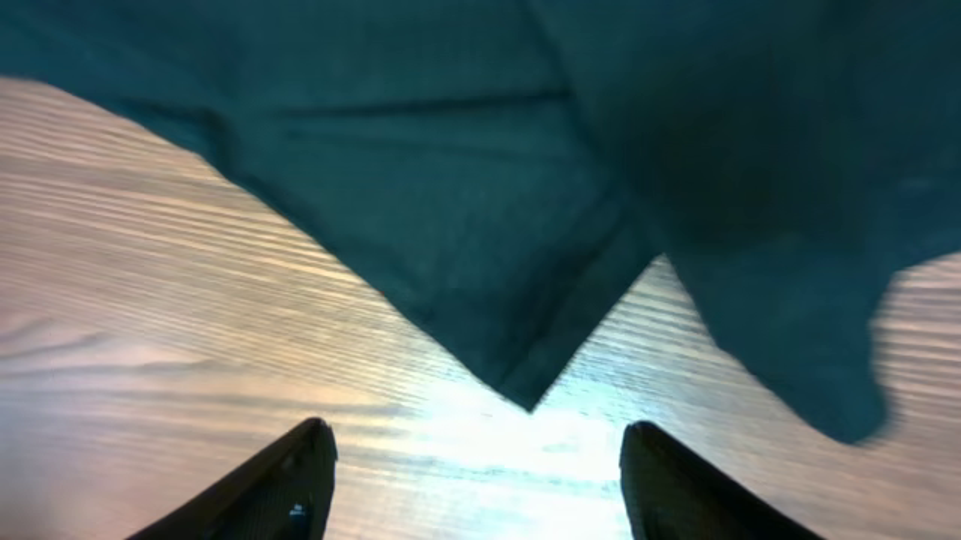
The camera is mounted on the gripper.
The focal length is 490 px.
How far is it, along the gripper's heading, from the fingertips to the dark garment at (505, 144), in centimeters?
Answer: about 11 cm
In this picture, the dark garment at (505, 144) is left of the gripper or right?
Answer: right
